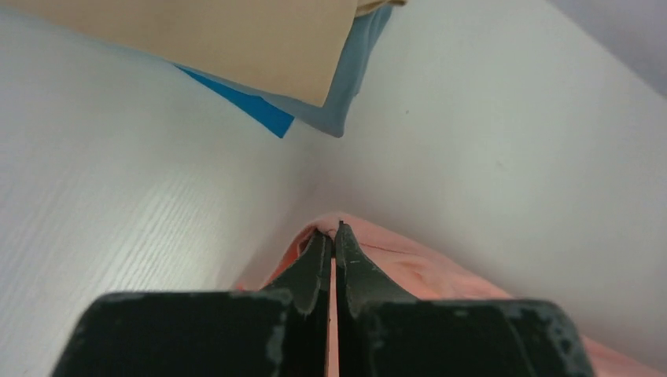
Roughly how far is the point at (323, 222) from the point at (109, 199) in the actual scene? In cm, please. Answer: 15.0 cm
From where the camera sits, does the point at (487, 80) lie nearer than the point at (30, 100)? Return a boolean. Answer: false
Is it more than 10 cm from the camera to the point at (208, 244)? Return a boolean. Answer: true
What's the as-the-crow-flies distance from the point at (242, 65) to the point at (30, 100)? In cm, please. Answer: 14.7 cm
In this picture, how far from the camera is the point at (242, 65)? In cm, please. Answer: 18.8 cm
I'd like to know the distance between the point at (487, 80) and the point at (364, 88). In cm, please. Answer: 12.3 cm
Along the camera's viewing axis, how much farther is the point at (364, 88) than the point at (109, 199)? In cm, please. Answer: 5.3 cm
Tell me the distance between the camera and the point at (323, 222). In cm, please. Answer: 27.0 cm
